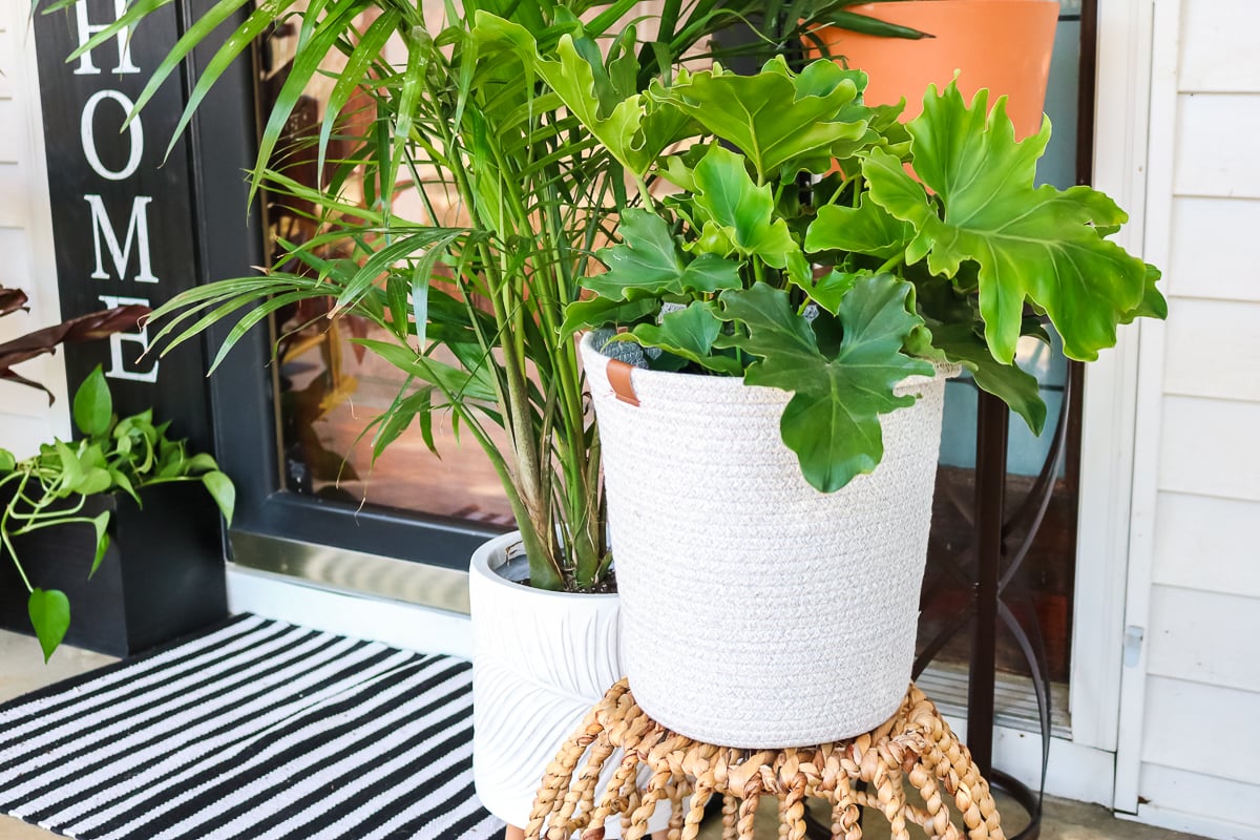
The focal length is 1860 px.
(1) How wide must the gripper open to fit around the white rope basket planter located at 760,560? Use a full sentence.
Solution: The breadth of the white rope basket planter located at 760,560 is about 0.25 m.
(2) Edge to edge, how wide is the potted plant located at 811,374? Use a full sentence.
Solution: The potted plant located at 811,374 has a width of 0.45 m.
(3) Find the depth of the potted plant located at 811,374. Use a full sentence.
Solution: Along the camera's viewing axis, the potted plant located at 811,374 is 1.21 m out.
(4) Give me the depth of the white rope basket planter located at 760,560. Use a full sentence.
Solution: The depth of the white rope basket planter located at 760,560 is 1.30 m.
